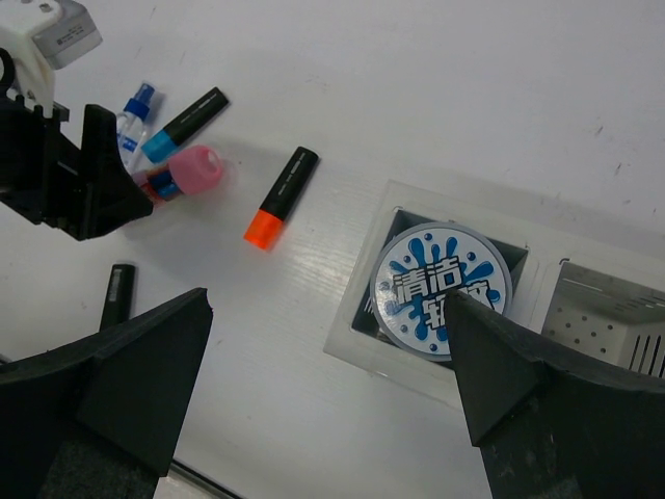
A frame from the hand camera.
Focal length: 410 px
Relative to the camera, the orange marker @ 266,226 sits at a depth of 14.9 inches.
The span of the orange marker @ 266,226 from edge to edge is 1.0 inches.
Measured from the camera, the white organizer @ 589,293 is 9.9 inches away.
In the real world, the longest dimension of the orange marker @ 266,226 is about 4.0 inches.
